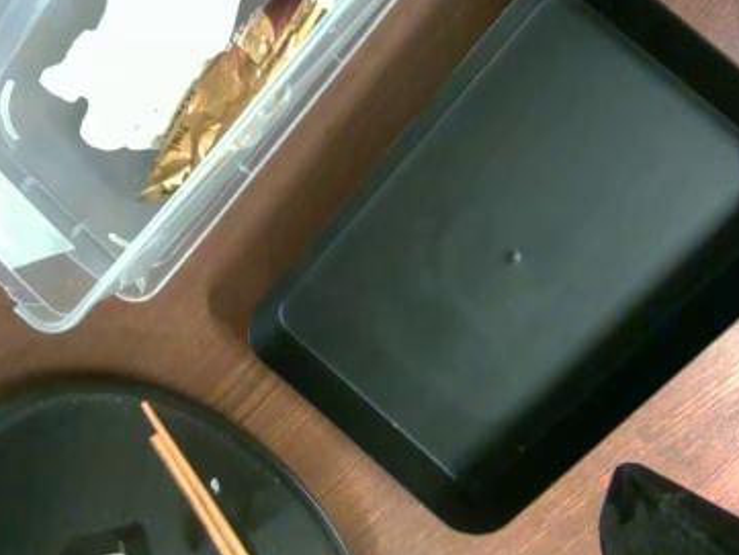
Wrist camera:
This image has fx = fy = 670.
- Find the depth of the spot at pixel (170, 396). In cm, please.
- About 44.0 centimetres
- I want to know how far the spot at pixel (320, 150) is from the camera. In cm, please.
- About 40.0 centimetres
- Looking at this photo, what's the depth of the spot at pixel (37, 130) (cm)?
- About 41.3 centimetres
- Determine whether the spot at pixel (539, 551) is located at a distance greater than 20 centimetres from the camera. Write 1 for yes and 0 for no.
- 1
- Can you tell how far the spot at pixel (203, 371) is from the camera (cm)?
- About 43.7 centimetres
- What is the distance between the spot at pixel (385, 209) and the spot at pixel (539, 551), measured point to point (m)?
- About 0.233 metres
